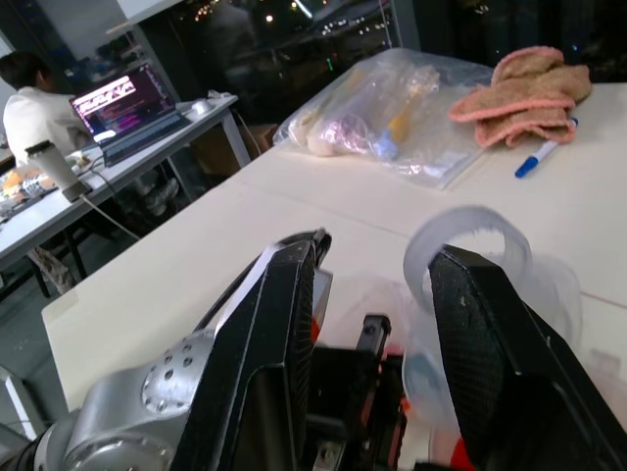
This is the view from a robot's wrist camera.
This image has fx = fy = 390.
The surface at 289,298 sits 2.7 in from the camera.
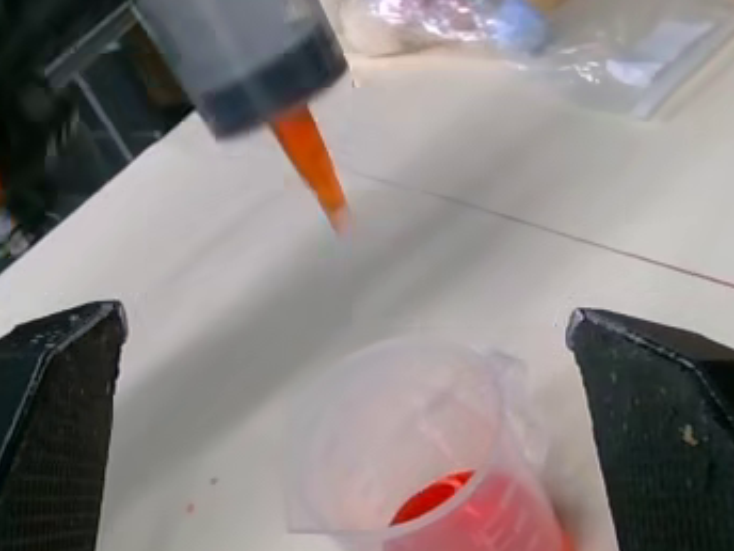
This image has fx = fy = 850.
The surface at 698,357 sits 3.0 in from the camera.
